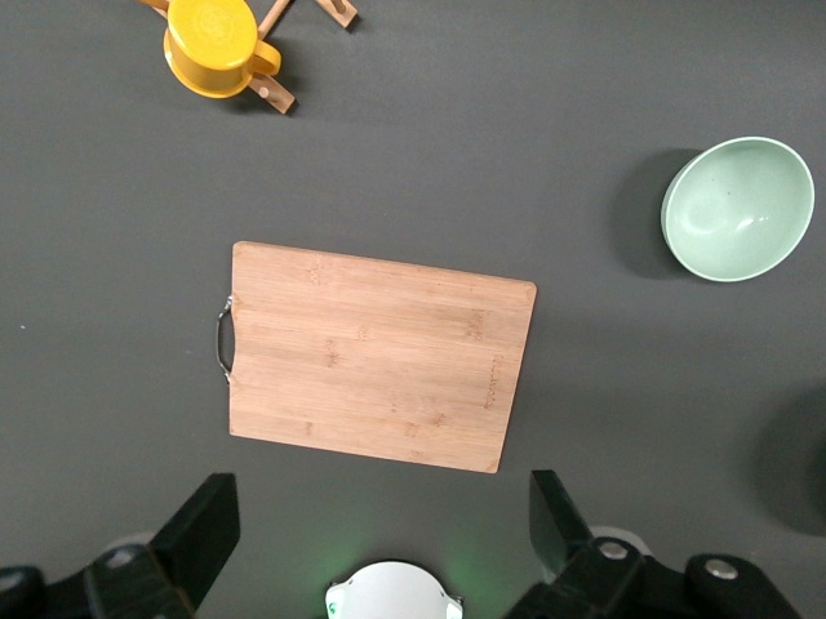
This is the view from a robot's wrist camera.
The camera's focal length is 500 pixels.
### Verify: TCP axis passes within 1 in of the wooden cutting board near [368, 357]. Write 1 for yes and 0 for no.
0

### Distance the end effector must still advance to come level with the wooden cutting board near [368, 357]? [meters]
0.404

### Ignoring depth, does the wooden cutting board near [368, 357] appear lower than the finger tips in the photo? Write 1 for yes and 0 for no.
0

